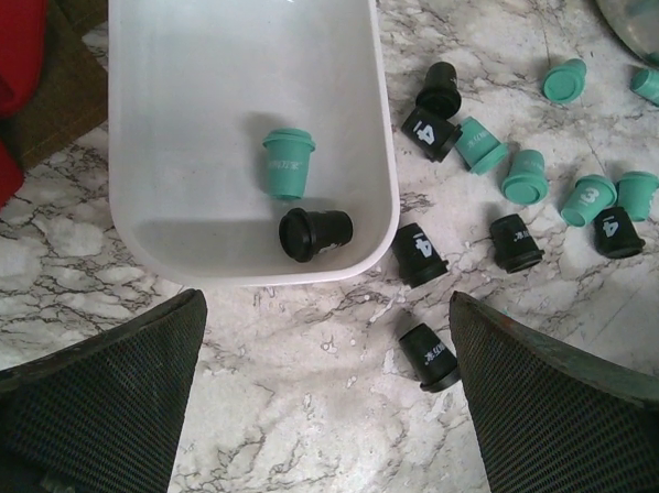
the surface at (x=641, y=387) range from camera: 6.9 centimeters
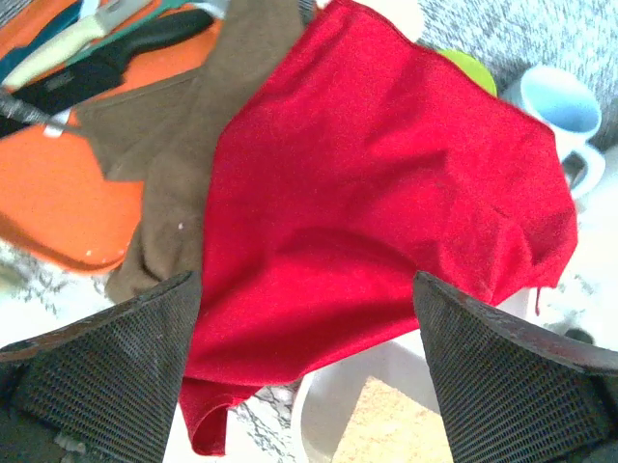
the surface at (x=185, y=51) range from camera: 40.1 centimeters
